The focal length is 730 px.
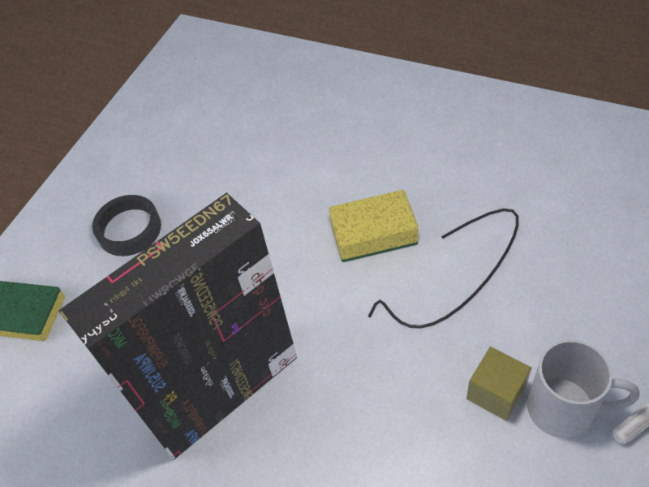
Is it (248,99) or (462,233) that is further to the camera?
(248,99)

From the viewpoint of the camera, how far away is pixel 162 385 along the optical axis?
0.751m

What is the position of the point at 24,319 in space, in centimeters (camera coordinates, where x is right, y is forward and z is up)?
(-40.0, 97.3, -10.1)

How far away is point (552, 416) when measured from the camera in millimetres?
803

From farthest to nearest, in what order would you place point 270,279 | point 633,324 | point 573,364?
point 633,324 → point 573,364 → point 270,279

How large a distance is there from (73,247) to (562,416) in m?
0.709

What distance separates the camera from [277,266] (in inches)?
39.90

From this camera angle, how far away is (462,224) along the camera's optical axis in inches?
40.17

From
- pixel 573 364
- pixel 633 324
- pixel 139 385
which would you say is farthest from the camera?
pixel 633 324

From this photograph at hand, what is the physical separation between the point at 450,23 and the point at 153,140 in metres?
1.369

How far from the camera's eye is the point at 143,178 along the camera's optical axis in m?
1.135

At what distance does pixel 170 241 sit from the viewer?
2.278 feet

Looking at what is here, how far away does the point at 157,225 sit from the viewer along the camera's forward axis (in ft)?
3.477

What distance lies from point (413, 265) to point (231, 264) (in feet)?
1.171

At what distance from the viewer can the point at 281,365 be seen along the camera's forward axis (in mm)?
910

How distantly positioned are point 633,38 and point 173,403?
1.892 m

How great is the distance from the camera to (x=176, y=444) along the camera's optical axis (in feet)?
2.773

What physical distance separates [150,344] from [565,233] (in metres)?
0.594

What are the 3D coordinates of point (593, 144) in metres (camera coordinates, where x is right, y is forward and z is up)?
(0.401, 1.087, 0.147)

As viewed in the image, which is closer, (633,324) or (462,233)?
(633,324)

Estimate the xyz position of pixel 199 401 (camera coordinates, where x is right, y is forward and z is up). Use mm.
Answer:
(-141, 822, -178)

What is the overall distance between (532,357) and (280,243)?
376 millimetres

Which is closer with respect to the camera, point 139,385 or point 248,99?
point 139,385
